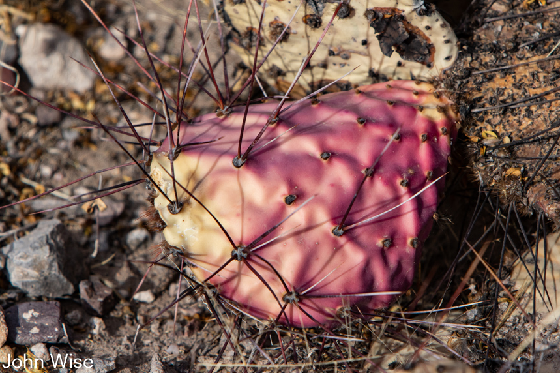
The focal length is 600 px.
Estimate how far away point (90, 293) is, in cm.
25.5
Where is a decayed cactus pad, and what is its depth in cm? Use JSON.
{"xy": [309, 198], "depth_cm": 20.2}
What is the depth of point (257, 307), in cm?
21.0
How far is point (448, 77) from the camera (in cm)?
23.7
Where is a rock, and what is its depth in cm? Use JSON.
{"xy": [44, 261], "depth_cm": 25.2}
